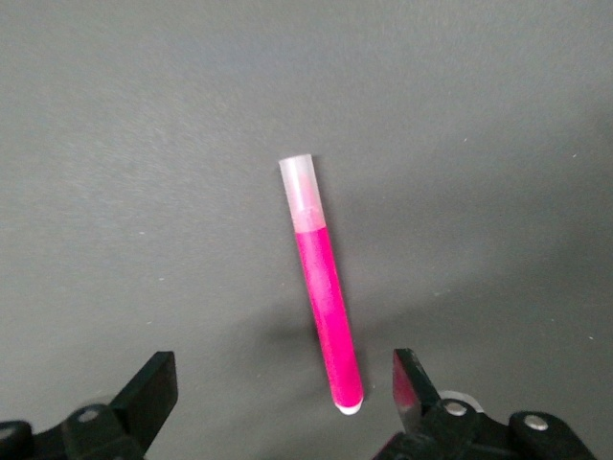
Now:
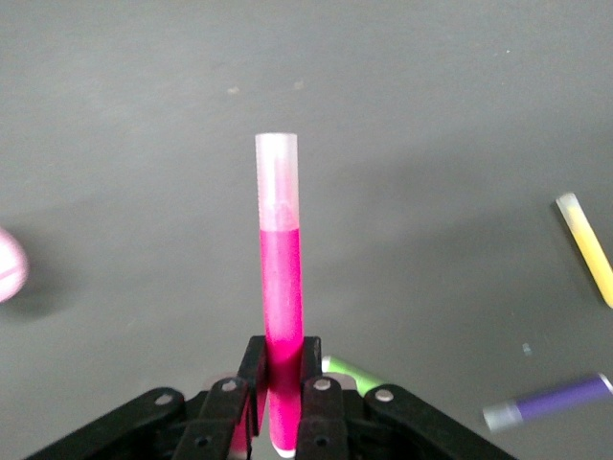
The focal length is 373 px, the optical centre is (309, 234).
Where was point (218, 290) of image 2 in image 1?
[46, 360]
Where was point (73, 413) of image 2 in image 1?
out of view
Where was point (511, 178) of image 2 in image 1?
[522, 72]
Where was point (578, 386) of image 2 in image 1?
out of view
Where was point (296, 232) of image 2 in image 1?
moved
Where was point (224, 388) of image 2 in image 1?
on the gripper
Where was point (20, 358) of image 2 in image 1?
out of view
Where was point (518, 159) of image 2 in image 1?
[526, 32]
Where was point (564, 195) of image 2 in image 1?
out of view
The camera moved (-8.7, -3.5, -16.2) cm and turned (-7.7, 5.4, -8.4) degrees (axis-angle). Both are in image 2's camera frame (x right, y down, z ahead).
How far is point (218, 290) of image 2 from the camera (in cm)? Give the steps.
In image 1: (46, 360)
Lens distortion: small
Corrected for the turn = (46, 360) rotated by (7.7, -5.4, 8.4) degrees = (-14, 270)
Parallax in x = -14 - 218 = -232 px
Pixels from centre = -14 - 309 = -323 px
Depth = (focal length * move right - pixels from centre * move ahead) / parallax = (373 * (-8.7) - (-323) * (-16.2)) / (-232) = (-3245.1 - 5232.6) / (-232) = -8477.7 / (-232) = 36.5 cm
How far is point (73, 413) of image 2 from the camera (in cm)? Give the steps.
In image 1: out of view, so can't triangulate
Depth ≈ 40.2 cm
